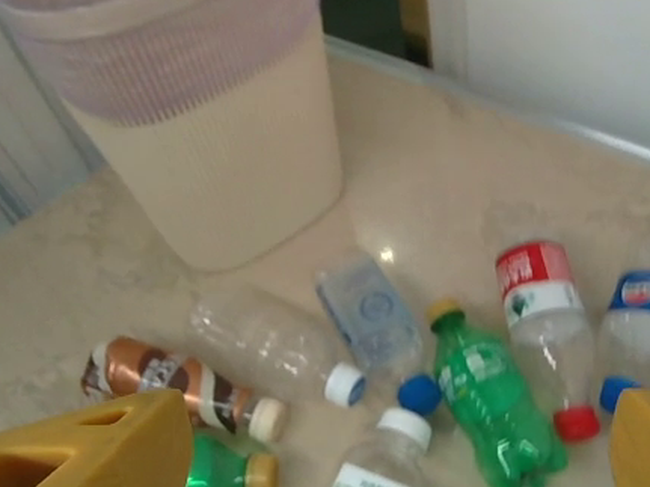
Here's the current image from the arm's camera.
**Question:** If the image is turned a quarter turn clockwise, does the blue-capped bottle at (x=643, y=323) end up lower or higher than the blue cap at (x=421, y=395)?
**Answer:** lower

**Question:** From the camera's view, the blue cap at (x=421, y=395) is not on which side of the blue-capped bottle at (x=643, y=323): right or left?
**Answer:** right

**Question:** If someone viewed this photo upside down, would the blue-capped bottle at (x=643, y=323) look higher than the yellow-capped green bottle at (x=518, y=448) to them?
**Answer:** no

